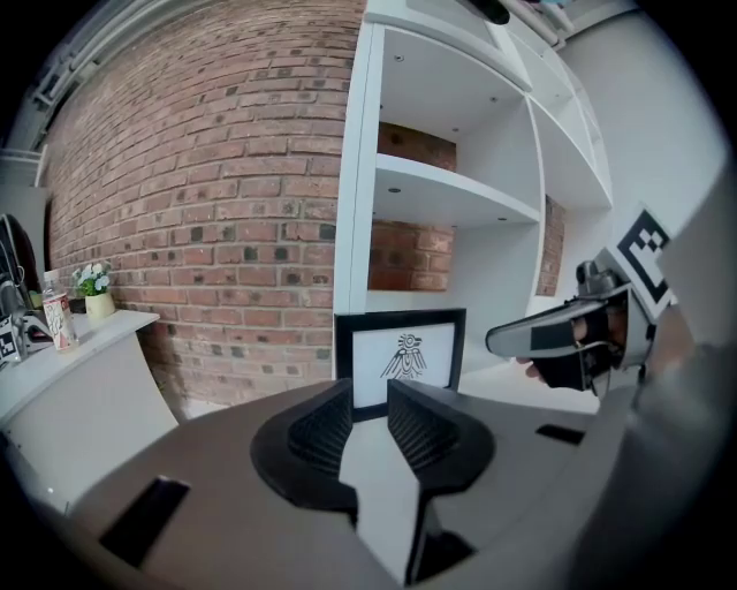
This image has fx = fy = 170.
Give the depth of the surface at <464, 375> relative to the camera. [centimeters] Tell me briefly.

Depth: 21.9 cm.

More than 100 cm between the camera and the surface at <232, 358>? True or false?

false

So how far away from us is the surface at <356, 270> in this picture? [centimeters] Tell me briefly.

Roughly 15.4 cm from the viewpoint.

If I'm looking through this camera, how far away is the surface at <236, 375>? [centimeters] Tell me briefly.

Maybe 47.6 cm.

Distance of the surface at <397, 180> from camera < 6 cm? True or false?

false

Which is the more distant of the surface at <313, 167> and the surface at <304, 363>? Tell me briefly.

The surface at <304, 363>.

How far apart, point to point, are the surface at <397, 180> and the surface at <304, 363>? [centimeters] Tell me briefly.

About 53.3 cm apart.

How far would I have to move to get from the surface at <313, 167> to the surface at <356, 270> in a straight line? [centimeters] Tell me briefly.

Straight line: 39.8 cm.

